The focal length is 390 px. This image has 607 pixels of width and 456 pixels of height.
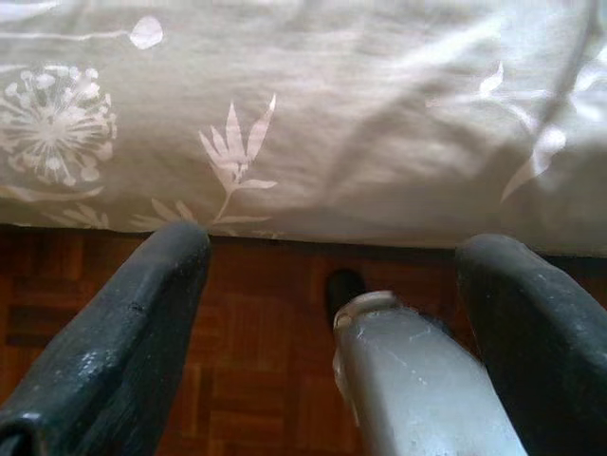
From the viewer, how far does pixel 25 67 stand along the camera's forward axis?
9.98 inches

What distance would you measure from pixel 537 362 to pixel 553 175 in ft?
0.675

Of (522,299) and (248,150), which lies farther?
(248,150)

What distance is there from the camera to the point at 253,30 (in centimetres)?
24.1

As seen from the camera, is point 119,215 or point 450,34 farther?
point 119,215

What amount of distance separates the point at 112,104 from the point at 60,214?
0.383 ft

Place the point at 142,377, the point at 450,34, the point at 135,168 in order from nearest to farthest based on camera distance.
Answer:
the point at 142,377 → the point at 450,34 → the point at 135,168

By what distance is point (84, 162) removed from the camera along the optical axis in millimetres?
268

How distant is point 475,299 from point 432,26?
0.204 meters

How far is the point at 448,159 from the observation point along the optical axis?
0.774 feet

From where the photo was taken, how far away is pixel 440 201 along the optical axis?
25.2cm

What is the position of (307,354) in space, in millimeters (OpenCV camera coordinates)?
(7, 229, 681)

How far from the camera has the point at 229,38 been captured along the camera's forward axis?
0.794 ft

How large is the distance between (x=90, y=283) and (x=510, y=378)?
751mm

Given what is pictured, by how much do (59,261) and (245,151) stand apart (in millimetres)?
613

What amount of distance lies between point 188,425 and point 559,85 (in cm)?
73.0

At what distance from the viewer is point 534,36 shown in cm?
22.8

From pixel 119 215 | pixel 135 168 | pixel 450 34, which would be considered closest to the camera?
pixel 450 34

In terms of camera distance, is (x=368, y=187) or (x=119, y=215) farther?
(x=119, y=215)

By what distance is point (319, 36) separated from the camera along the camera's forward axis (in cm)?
23.8

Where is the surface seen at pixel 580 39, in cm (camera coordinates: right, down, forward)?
(16.6, -11.2, 22.6)

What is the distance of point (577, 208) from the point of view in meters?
0.246

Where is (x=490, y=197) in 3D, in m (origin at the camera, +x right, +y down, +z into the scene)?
(0.121, -0.019, 0.245)
